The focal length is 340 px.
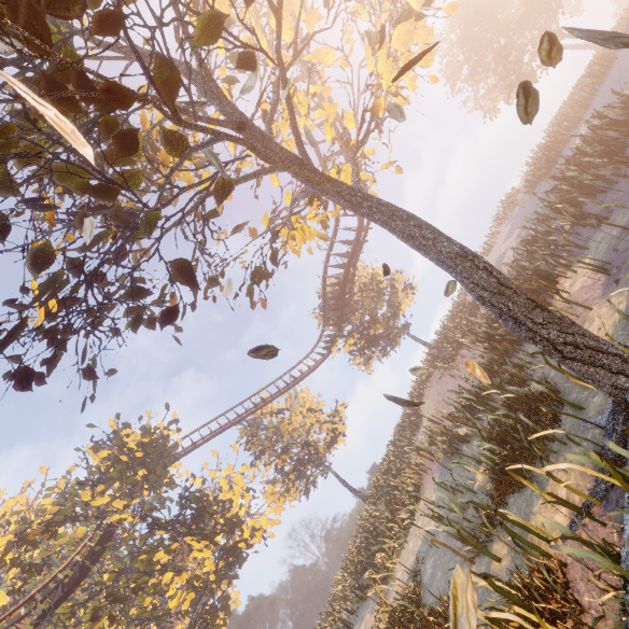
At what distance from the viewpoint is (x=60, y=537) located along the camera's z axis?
20.6 m

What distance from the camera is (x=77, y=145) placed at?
1524 millimetres

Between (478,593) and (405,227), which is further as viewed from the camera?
(478,593)

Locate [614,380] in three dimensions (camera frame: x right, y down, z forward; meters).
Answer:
(3.69, 0.81, 4.23)

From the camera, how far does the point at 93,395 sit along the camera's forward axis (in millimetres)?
7801

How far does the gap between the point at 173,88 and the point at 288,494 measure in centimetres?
3458

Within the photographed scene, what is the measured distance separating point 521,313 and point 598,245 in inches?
285

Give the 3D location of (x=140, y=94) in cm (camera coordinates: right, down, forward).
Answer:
(-162, -205, 318)

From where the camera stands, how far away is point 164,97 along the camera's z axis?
10.9 ft

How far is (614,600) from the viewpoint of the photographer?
125 inches

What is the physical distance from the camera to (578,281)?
31.0ft

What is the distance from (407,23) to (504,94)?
151ft

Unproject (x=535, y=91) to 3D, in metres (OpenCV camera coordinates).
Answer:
(1.51, -1.52, 2.31)

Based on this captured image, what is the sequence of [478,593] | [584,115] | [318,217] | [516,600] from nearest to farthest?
[516,600], [478,593], [318,217], [584,115]

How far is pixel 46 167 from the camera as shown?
3.57 metres

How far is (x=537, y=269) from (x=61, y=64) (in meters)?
12.4

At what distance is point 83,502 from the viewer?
66.4 ft

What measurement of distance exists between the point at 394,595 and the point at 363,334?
15.0 m

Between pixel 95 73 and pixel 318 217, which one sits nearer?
pixel 95 73

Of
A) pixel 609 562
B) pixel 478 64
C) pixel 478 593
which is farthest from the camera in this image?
pixel 478 64

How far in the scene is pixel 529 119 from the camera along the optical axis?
2.48m

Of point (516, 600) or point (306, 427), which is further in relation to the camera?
point (306, 427)

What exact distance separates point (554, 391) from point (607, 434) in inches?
136
